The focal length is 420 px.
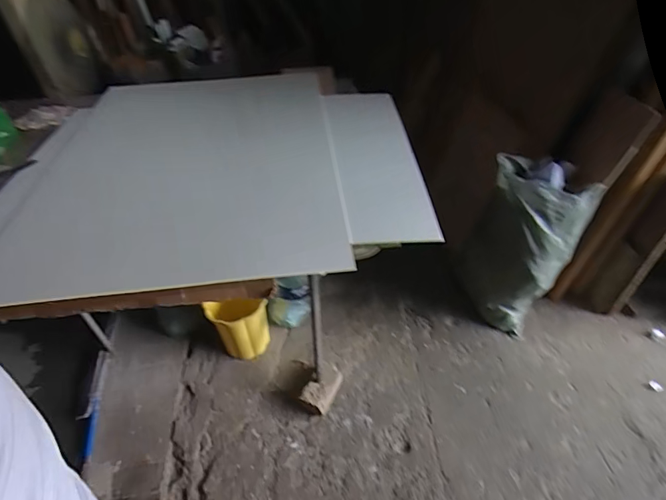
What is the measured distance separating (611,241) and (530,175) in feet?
1.417

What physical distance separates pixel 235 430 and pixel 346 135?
97.8 centimetres

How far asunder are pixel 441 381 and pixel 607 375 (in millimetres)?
567

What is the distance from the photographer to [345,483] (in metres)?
1.235

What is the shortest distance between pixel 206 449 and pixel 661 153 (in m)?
1.668

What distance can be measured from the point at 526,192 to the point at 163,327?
1375 millimetres

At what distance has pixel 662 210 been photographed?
1.353 m

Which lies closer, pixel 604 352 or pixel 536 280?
pixel 536 280

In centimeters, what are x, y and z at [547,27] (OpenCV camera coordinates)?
(80.5, -83.5, 156.9)

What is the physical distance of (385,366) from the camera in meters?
1.500

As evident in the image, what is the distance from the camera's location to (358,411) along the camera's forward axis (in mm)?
1381

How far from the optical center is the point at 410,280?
1.860m

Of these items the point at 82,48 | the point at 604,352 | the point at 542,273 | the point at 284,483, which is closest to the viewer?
the point at 284,483

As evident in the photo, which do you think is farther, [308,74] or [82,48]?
[82,48]

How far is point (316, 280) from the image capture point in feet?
4.597

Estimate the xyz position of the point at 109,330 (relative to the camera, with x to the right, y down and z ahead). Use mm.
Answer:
(-849, 306, 1585)

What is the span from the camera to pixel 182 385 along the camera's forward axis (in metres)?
1.488

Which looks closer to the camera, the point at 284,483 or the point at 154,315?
the point at 284,483

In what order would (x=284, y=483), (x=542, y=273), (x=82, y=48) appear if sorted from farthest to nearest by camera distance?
(x=82, y=48)
(x=542, y=273)
(x=284, y=483)

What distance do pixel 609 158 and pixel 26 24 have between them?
2.444m

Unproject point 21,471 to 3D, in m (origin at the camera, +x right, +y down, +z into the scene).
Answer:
(-0.123, 0.087, 0.165)

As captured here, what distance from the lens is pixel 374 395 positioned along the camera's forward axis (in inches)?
56.11

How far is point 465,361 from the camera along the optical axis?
1.512m
